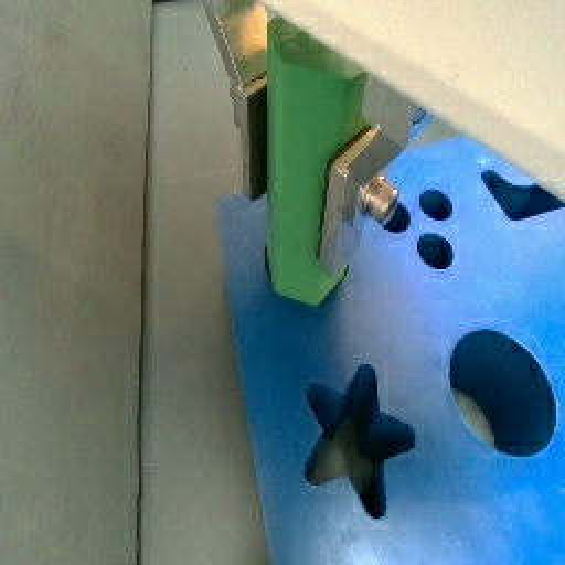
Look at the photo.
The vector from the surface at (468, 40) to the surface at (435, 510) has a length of 118mm.
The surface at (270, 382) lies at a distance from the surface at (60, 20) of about 272mm.
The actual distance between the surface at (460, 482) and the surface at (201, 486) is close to 121mm.
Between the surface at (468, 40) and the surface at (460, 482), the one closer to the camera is the surface at (468, 40).
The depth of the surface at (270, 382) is 157mm.
